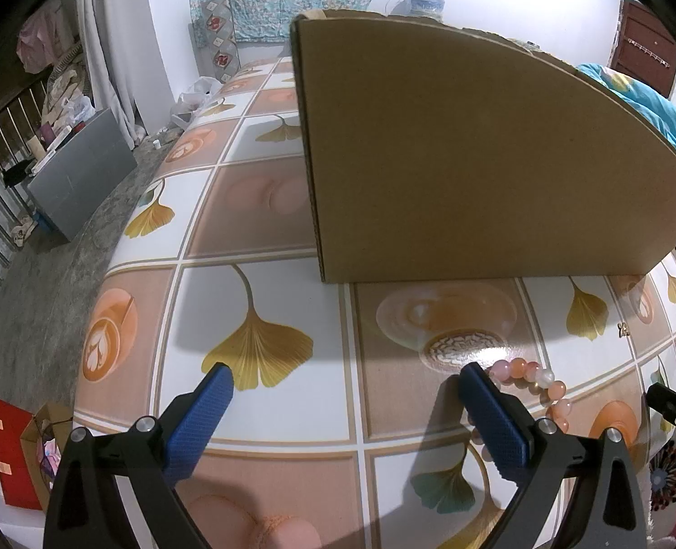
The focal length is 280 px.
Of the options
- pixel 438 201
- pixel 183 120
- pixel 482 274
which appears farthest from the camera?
pixel 183 120

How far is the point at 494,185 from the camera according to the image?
0.08 meters

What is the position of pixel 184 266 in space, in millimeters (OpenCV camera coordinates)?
(-90, -6, 146)

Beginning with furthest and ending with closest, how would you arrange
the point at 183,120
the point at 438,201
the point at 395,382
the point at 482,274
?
1. the point at 183,120
2. the point at 482,274
3. the point at 395,382
4. the point at 438,201

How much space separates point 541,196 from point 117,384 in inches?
8.40

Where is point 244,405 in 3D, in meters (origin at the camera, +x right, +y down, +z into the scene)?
(-0.040, 0.055, 0.105)

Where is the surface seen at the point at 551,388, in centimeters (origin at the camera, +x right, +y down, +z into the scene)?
(10.7, 5.5, 10.0)

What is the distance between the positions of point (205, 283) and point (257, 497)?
4.32 inches

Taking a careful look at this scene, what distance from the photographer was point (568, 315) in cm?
12.3

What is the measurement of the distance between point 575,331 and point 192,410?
19.2 centimetres

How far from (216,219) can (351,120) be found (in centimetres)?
13.0

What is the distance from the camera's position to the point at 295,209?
170 millimetres

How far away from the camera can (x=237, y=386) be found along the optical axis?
0.360 feet

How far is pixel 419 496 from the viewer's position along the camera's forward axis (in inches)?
3.22

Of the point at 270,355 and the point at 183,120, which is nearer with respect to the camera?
the point at 270,355

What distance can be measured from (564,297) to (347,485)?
0.526 ft

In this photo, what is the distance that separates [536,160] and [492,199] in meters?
0.02

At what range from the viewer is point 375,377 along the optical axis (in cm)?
11.3

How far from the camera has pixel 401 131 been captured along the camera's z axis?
0.224 feet

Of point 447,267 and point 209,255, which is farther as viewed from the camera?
point 209,255

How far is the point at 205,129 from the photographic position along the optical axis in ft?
0.82

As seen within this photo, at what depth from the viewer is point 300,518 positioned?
0.254 ft
